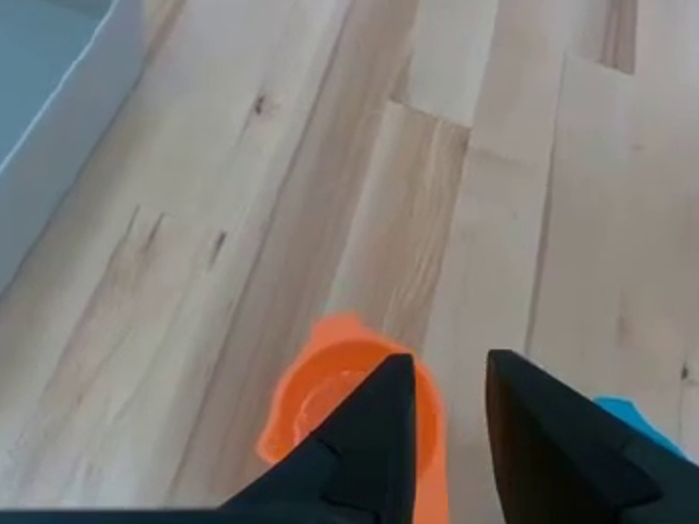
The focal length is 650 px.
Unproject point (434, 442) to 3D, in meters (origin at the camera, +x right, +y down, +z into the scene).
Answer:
(0.030, 0.063, 0.224)

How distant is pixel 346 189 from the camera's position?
297 mm

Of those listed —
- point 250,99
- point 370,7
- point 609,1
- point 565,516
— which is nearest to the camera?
point 565,516

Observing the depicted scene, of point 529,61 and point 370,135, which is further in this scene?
point 529,61

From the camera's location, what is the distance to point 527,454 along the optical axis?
8.2 cm

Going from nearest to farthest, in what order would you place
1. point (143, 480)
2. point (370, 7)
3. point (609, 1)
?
point (143, 480), point (370, 7), point (609, 1)

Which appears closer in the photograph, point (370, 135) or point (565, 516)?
point (565, 516)

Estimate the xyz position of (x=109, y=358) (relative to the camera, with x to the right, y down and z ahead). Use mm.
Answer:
(-88, 36, 246)

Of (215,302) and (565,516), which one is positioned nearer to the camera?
(565,516)

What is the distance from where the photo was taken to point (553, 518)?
73mm

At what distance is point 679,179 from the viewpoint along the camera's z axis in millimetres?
334

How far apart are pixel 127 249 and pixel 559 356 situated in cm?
18.6

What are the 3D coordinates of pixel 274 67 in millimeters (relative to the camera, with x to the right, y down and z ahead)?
(-36, -95, 322)

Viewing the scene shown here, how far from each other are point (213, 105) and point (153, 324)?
11.0cm

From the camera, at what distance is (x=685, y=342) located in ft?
0.953

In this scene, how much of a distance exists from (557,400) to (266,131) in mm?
243

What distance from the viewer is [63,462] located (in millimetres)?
227

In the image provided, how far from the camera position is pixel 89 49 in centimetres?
23.9

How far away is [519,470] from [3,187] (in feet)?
0.625

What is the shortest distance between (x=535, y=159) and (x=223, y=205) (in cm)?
15.5

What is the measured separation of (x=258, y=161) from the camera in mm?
295

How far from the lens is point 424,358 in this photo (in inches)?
10.47

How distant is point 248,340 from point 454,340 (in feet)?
0.280
